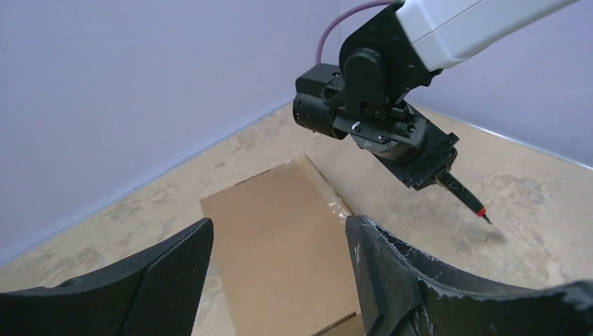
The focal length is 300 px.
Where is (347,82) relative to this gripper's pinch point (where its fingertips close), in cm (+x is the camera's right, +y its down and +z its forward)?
(4.5, -9.6, 9.5)

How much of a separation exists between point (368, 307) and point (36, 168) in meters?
0.627

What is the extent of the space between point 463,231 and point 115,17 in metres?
0.633

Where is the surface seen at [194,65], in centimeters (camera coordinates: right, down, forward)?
(-21.5, -21.1, 60.0)

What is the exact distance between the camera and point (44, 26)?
0.441 m

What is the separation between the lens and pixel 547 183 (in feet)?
1.487

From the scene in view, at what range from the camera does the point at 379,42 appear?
0.709ft

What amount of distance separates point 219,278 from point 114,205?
303 mm

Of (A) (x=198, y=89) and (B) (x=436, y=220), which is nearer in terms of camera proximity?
(B) (x=436, y=220)

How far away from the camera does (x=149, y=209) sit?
55.4 centimetres

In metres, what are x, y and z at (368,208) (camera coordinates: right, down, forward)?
(0.106, 0.059, 0.475)

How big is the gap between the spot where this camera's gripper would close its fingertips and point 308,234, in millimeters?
247

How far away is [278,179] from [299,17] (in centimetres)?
44.2

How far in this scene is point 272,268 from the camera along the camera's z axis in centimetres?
36.7

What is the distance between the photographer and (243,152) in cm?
63.5

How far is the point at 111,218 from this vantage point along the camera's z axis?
1.819 feet

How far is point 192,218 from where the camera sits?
52.1 centimetres

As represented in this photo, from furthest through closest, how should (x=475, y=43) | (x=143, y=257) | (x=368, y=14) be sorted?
(x=368, y=14), (x=475, y=43), (x=143, y=257)

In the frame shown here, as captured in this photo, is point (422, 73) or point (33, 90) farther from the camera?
point (33, 90)

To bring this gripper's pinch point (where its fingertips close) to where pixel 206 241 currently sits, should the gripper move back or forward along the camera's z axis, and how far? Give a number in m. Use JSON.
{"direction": "back", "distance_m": 0.019}

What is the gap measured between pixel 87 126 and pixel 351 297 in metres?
0.529

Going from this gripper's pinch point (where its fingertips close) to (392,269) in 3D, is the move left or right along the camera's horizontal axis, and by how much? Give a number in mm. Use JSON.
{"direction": "right", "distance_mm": 35}

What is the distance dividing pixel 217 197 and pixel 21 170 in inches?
13.58

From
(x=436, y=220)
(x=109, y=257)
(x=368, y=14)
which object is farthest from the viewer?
(x=368, y=14)

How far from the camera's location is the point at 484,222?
422mm

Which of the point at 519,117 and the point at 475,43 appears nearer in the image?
the point at 475,43

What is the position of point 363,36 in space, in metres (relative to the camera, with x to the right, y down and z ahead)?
(0.046, -0.099, 0.222)
